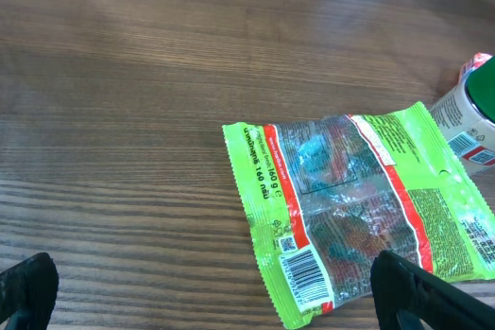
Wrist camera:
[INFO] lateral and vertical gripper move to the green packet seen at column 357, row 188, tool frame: 10 centimeters right, then 4 centimeters down
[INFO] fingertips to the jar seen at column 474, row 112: 19 centimeters right, 1 centimeter up, 14 centimeters forward
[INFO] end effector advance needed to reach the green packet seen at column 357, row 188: 11 centimeters
